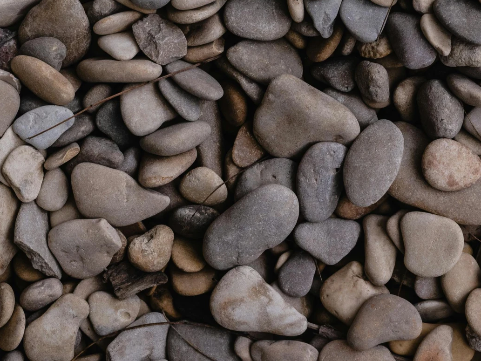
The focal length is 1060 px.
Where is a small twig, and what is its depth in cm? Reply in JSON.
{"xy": [115, 96], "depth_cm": 47.4}
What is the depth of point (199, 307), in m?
0.49
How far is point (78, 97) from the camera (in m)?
0.48
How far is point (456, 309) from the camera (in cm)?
49.1
